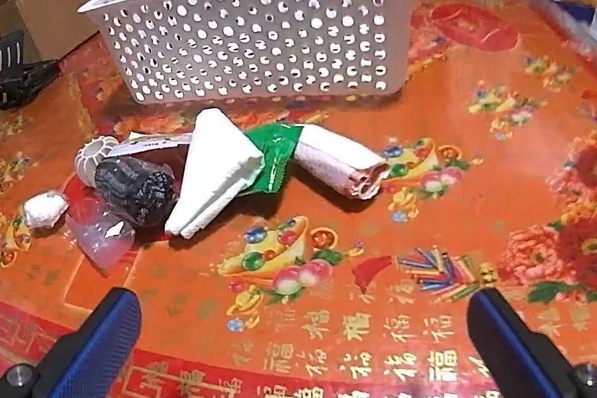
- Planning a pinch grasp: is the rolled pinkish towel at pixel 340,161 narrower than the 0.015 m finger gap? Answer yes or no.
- no
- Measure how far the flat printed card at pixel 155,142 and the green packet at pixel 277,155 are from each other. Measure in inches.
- About 3.7 in.
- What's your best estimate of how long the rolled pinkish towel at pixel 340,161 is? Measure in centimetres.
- Maybe 6.2 cm.
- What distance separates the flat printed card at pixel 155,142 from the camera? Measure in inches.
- I'd estimate 10.6 in.
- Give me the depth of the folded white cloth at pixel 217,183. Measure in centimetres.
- Roughly 23.1 cm from the viewpoint.
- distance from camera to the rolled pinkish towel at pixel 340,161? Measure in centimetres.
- Roughly 23.9 cm.
